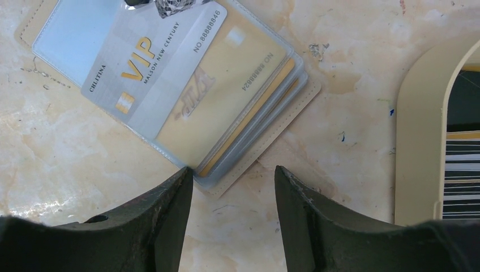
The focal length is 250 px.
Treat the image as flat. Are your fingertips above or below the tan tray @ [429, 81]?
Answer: below
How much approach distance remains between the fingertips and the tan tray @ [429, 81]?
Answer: 2.2 cm
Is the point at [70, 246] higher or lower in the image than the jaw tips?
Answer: lower
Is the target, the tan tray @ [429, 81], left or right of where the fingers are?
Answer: right
